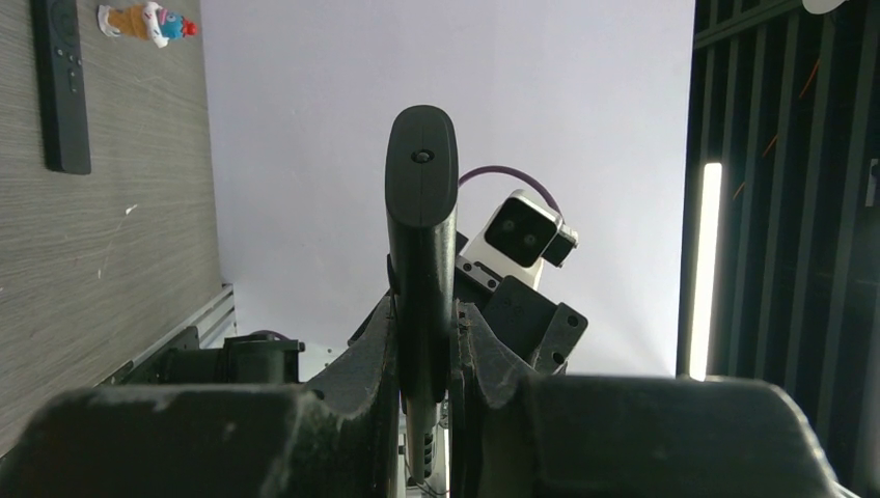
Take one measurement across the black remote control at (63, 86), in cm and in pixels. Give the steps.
Actual size: about 3.3 cm
Edges: (39, 89), (84, 84)
Size in pixels = sqrt((84 - 39)^2 + (89 - 84)^2) = 45 px
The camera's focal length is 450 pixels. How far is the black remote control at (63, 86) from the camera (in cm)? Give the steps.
Depth = focal length * actual size / size in pixels = 450 * 3.3 / 45 = 33.0 cm
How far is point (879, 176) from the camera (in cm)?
177.5
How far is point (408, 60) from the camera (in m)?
0.805
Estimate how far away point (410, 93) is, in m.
0.814
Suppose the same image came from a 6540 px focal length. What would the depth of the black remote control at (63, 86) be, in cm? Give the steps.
Depth = focal length * actual size / size in pixels = 6540 * 3.3 / 45 = 479.6 cm
